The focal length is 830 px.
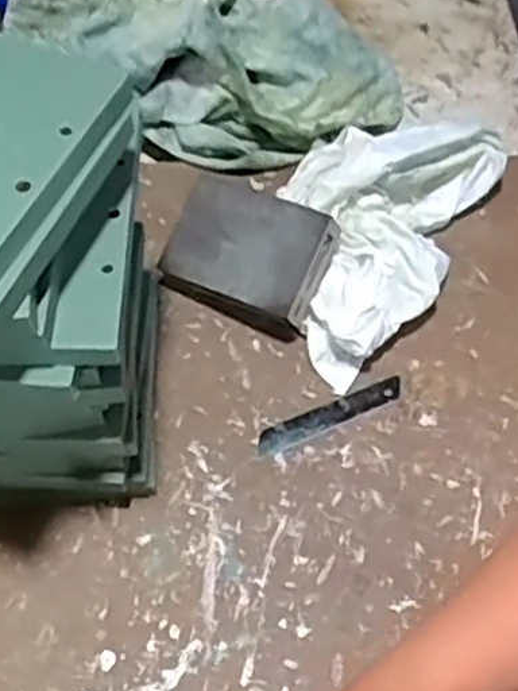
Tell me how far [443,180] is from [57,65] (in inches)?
12.00

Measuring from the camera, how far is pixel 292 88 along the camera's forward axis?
62.4cm

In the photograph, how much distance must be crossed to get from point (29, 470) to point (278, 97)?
33.2cm

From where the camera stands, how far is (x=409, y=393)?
1.696 feet

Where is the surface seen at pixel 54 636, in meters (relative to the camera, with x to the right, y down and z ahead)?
(-0.110, 0.155, 0.434)

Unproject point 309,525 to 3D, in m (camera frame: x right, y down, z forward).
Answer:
(0.029, 0.104, 0.469)

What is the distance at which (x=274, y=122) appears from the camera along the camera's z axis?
2.037ft

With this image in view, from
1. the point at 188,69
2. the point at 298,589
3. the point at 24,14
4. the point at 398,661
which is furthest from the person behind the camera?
the point at 24,14

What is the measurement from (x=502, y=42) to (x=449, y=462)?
0.403 m

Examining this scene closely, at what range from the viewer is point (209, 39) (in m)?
0.595

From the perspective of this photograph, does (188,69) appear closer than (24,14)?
Yes

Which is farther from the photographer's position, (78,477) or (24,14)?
(24,14)

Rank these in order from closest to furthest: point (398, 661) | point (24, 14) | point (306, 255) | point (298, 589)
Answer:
point (398, 661), point (298, 589), point (306, 255), point (24, 14)

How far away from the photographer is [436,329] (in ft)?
1.792

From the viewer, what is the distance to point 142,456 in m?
0.465

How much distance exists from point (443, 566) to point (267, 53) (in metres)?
0.380

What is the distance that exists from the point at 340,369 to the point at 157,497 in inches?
5.53

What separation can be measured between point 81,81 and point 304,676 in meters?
0.302

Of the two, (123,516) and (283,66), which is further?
(283,66)

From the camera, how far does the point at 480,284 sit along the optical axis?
22.33 inches

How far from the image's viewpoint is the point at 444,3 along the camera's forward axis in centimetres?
76.9

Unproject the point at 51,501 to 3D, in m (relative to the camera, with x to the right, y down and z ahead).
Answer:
(-0.120, 0.091, 0.480)

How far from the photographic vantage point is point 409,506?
47.7cm
